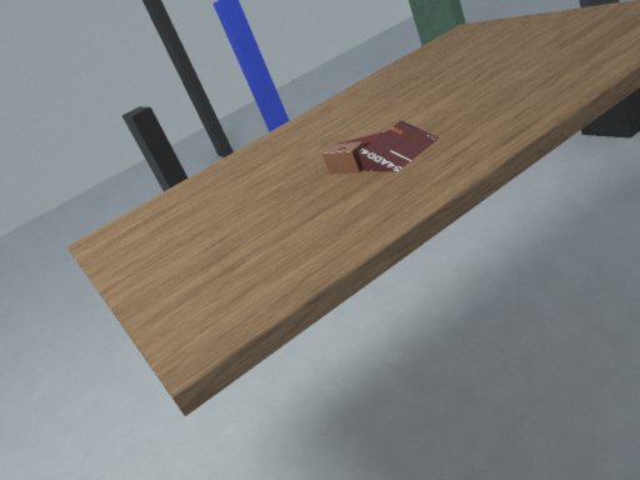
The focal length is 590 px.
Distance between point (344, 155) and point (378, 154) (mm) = 55
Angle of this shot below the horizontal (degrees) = 25
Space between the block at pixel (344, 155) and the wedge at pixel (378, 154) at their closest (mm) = 6
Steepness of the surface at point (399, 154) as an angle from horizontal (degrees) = 26
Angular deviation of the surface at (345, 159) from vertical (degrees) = 1
